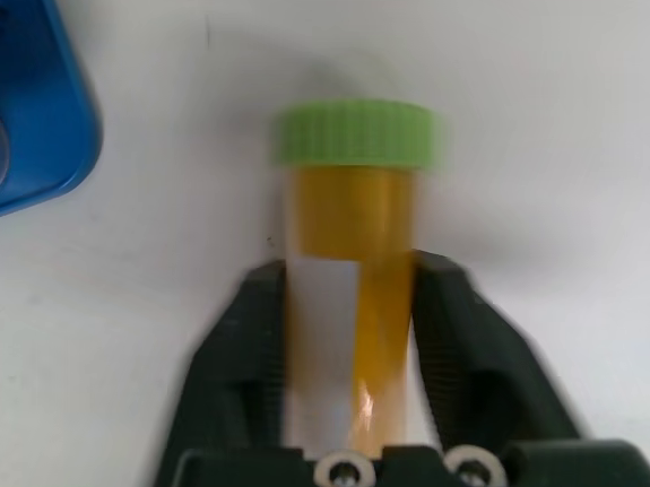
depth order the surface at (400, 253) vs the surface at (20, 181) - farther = The surface at (20, 181)
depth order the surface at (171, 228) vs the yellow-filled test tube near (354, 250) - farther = The surface at (171, 228)
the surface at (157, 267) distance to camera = 11.9 cm
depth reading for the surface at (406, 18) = 10.8 cm
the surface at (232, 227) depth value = 11.7 cm
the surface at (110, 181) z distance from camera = 11.7 cm
